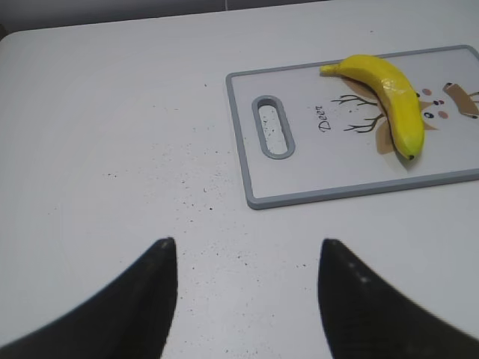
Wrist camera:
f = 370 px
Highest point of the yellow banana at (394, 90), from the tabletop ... 3.6 centimeters
